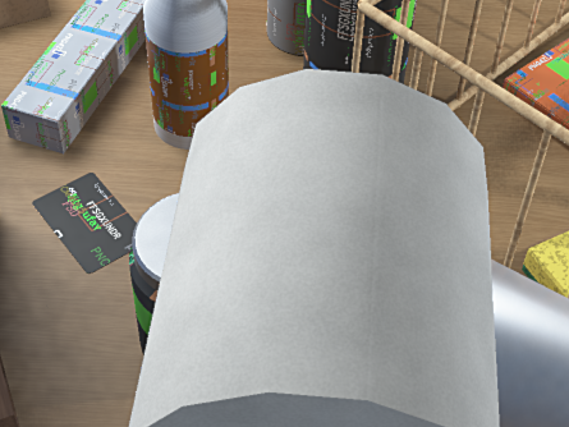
Question: I'd like the distance from the camera to the spot at (x=448, y=64).
1. 640 millimetres 2. 1072 millimetres
Answer: 1

Question: Now determine: the spot at (x=538, y=92) or the bottle at pixel (x=186, y=42), which is farther from the camera?
1. the spot at (x=538, y=92) 2. the bottle at pixel (x=186, y=42)
Answer: 1

Question: Estimate the camera's range to the spot at (x=191, y=137).
1. 2954 millimetres 2. 1941 millimetres 3. 1275 millimetres 4. 837 millimetres
Answer: 4

Question: Which one is closer to the lens, the spot at (x=535, y=347) or the spot at (x=13, y=261), in this image?
1. the spot at (x=535, y=347) 2. the spot at (x=13, y=261)
Answer: 1

Question: what depth is the spot at (x=334, y=21) at
1. 1324 millimetres 2. 799 millimetres 3. 2195 millimetres 4. 3639 millimetres
Answer: 2

Question: Depth estimate for the spot at (x=8, y=290), please.
1. 527 millimetres 2. 755 millimetres 3. 368 millimetres
Answer: 2

